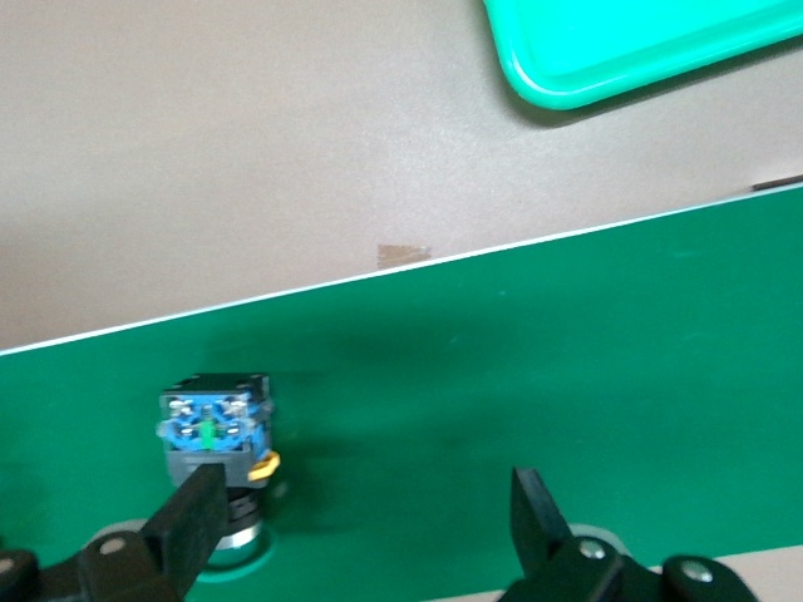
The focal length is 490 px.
Estimate the left/right move needed to align the gripper with the green tray at (627, 52).
Answer:
Compared with the fingertips, the green tray at (627, 52) sits off to the side by 126 millimeters right.
Find the gripper-frame vertical offset from the pointing axis to the green tray at (627, 52).
Answer:
In the gripper's frame, the green tray at (627, 52)'s up/down displacement from the approach line is 178 millimeters up.
I need the approach-axis distance from the fingertips to the green tray at (627, 52).
Answer:
To be level with the green tray at (627, 52), the gripper must still advance 103 millimeters.
